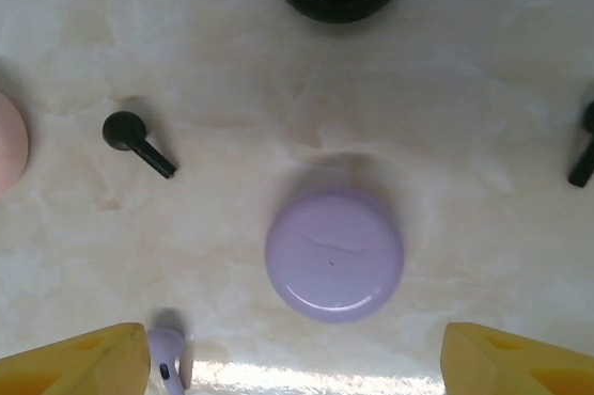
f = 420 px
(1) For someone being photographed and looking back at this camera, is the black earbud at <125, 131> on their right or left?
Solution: right
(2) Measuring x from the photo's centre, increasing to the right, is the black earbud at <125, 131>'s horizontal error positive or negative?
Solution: negative
